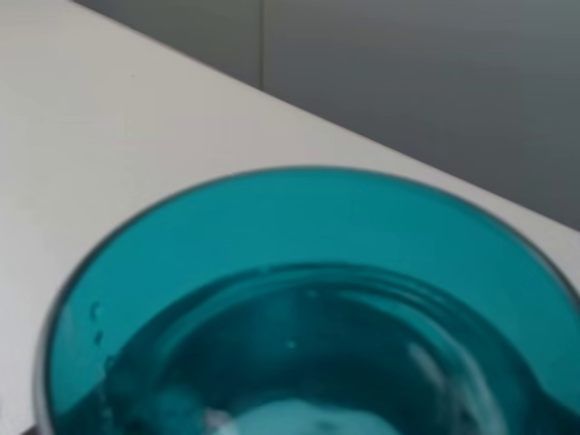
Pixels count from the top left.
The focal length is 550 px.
Find the depth of the surface at (187,175).
[A] 17 in
[B] 8 in
[C] 26 in
[D] 11 in
Answer: [D]
So is the surface at (18,68) further from the camera than 30 in, would you say?
[A] Yes
[B] No
Answer: [B]
So how far away from us is the surface at (59,14) in this picture?
[A] 18 in
[B] 33 in
Answer: [A]
what depth is the surface at (545,165) at
[A] 16 in
[B] 54 in
[C] 8 in
[D] 29 in
Answer: [A]
Estimate the camera's range to the surface at (153,98).
[A] 66 in
[B] 14 in
[C] 39 in
[D] 23 in
Answer: [B]
What distance is the surface at (157,176) from the camera at?
[A] 11 in
[B] 6 in
Answer: [A]
how far away is the surface at (558,59) from the camera in this shot
[A] 14 in
[B] 25 in
Answer: [A]
